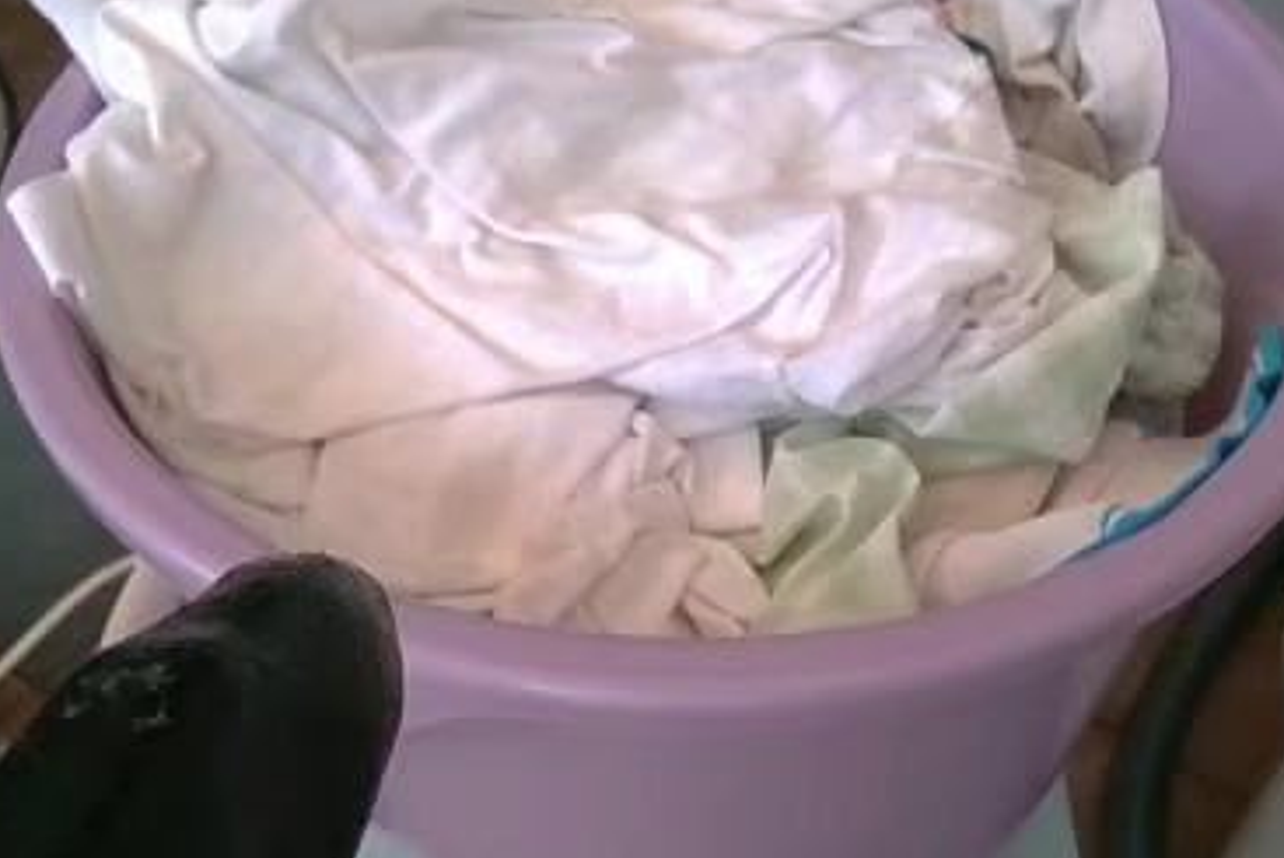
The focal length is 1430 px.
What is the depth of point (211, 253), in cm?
33.5
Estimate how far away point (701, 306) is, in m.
0.345
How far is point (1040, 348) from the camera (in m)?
0.338
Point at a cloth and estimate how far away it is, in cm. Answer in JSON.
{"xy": [484, 197], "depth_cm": 34.9}
